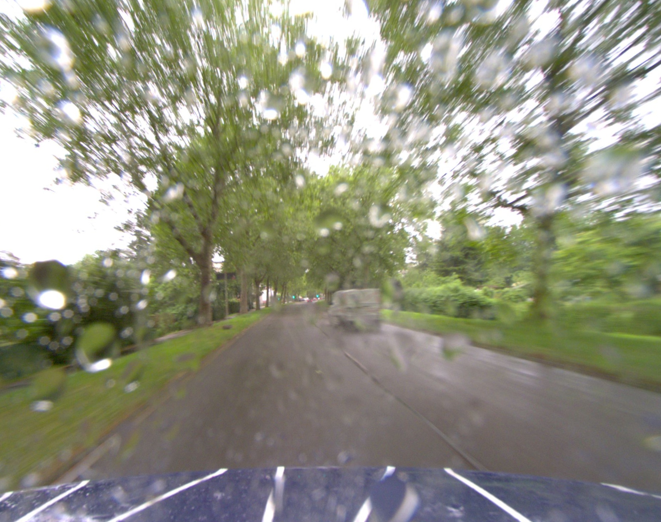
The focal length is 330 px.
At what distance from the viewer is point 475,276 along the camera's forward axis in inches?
2455

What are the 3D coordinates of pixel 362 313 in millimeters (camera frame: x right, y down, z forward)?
(1132, 2076, 12820)

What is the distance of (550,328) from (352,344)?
22.0ft

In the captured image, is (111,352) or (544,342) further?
(111,352)

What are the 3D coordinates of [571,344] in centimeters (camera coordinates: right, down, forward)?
(566, 208, 861)

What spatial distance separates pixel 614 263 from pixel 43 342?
31340 mm

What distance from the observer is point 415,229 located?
4021 centimetres

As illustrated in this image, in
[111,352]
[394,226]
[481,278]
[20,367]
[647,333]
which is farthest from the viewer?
[481,278]

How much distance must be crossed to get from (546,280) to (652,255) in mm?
14524

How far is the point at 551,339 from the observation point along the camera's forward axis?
32.0 feet

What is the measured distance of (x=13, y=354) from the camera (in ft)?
36.3

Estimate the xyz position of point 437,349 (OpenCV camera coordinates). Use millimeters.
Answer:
(2901, 2532, 9479)

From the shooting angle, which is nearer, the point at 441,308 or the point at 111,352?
the point at 111,352

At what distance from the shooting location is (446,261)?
6379cm

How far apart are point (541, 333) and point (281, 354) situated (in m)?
7.72

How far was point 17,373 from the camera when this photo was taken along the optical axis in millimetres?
10947

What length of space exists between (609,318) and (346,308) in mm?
16642

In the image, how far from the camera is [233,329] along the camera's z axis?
1607 cm

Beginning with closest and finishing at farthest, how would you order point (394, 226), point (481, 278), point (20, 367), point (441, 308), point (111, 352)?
point (20, 367) < point (111, 352) < point (441, 308) < point (394, 226) < point (481, 278)

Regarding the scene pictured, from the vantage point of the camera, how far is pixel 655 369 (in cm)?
608

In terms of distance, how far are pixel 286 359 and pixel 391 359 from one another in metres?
2.68

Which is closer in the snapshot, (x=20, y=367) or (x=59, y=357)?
(x=20, y=367)

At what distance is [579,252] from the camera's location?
24.1 meters
